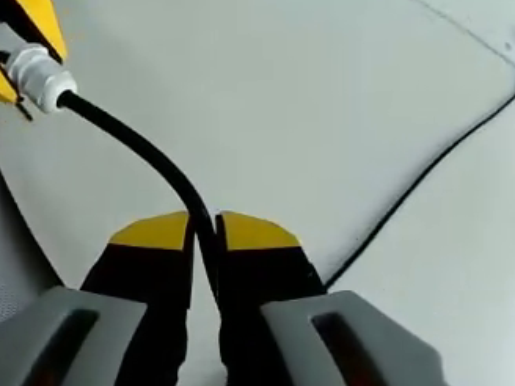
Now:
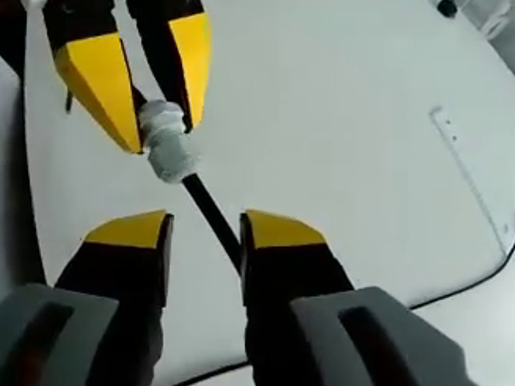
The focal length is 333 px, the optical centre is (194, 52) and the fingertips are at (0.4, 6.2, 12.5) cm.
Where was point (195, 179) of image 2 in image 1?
[74, 96]
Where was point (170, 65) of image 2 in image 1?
[16, 14]
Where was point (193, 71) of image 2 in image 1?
[40, 12]
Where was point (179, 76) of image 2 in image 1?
[27, 19]
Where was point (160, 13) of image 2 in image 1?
out of view
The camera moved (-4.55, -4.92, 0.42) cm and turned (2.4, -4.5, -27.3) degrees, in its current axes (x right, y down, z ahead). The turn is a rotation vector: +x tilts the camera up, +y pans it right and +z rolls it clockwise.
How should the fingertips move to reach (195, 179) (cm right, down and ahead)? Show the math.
In image 1: (74, 96)
Lens distortion: small
Without the rotation = (74, 96) rotated by (-2.4, 4.5, 27.3) degrees = (92, 56)
Shift in y = 56 − 179 = -123 px
Pixels from centre = 56 − 52 = 4 px
Depth = (focal length × move down − pixels from centre × move ahead) / shift = (333 × (-4.92) − 4 × 0.42) / (-123) = (-1638.36 − 1.68) / (-123) = -1640.04 / (-123) = 13.3 cm
Right of the camera ≈ 0.1 cm
Down from the camera ≈ 5.3 cm
From the fingertips = (right, down, depth) − fingertips = (0.1, 5.3, 13.3) − (0.4, 6.2, 12.5) = (-0.3, -0.9, 0.8) cm
Between the fingers? maybe
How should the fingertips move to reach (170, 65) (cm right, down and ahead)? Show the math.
In image 1: (16, 14)
Lens distortion: too large to triangulate
Depth ≈ 14.1 cm
Right of the camera = (x − centre x) × depth / focal length = (170 − 194) × 14.1 / 333 = -1.0 cm
Down from the camera = (y − centre y) × depth / focal length = (65 − 52) × 14.1 / 333 = 0.6 cm
From the fingertips = (right, down, depth) − fingertips = (-1.0, 0.6, 14.1) − (0.4, 6.2, 12.5) = (-1.4, -5.6, 1.6) cm
Between the fingers? no
